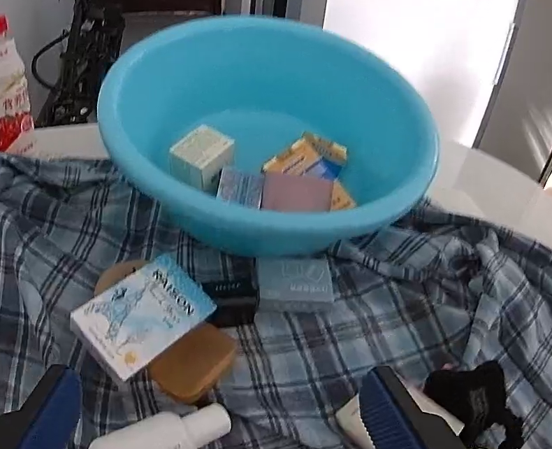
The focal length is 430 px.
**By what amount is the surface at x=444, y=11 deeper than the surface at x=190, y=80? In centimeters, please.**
About 115.3 cm

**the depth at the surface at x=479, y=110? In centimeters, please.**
About 199.9 cm

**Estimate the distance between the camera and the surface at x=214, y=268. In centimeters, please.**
About 37.9 cm

